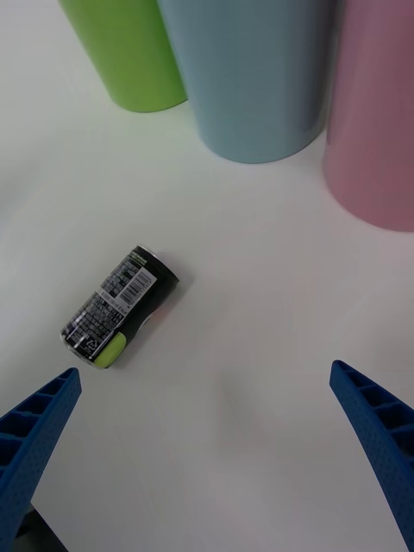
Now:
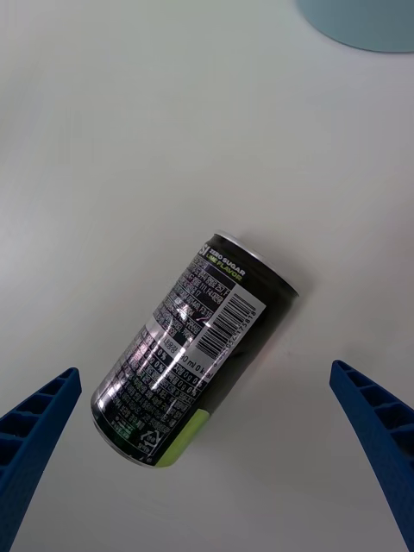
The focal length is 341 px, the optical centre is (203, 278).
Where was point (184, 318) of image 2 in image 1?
[115, 283]
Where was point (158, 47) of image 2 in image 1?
[121, 148]
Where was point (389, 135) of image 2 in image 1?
[239, 203]
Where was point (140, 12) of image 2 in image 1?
[113, 128]
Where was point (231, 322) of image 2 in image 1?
[138, 285]
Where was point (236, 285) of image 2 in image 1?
[142, 267]
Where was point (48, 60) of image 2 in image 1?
[54, 150]
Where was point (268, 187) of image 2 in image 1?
[175, 228]
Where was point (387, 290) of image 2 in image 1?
[231, 281]
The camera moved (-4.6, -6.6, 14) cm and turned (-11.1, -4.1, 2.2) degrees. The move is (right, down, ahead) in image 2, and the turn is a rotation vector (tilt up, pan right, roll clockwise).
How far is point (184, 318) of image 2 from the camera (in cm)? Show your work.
Same point in image 1: (115, 283)
Lens distortion: small
Corrected for the turn = (115, 283) rotated by (11.1, 4.1, -2.2) degrees = (139, 220)
Disparity in y = 220 - 318 = -98 px
Pixels from centre = 220 - 278 = -58 px
Depth = (focal length * move down - pixels from centre * move ahead) / disparity = (341 * (-6.6) - (-58) * 14) / (-98) = (-2250.6 - (-812)) / (-98) = -1438.6 / (-98) = 14.7 cm
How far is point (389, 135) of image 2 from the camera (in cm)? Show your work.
Same point in image 1: (239, 203)
Lens distortion: small
Corrected for the turn = (239, 203) rotated by (11.1, 4.1, -2.2) degrees = (263, 127)
Disparity in x = 263 - 389 = -126 px
Pixels from centre = 263 - 203 = 60 px
Depth = (focal length * move right - pixels from centre * move ahead) / disparity = (341 * (-4.6) - 60 * 14) / (-126) = (-1568.6 - 840) / (-126) = -2408.6 / (-126) = 19.1 cm
